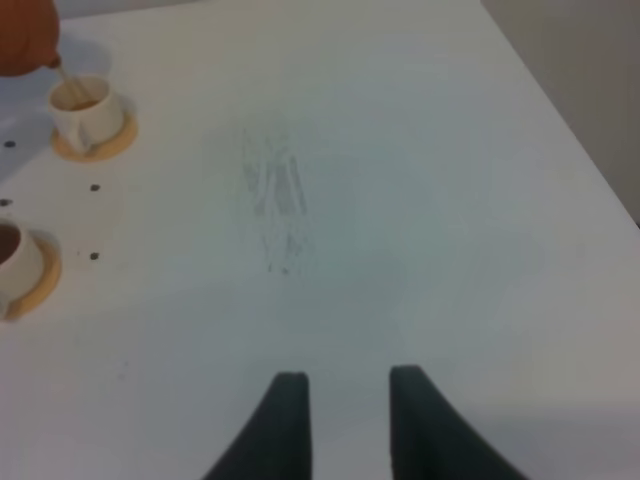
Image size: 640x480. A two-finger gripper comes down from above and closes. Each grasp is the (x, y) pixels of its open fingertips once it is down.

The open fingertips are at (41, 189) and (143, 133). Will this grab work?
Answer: No

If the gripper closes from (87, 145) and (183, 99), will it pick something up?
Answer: No

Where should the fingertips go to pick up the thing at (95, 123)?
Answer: [[42, 133], [134, 104]]

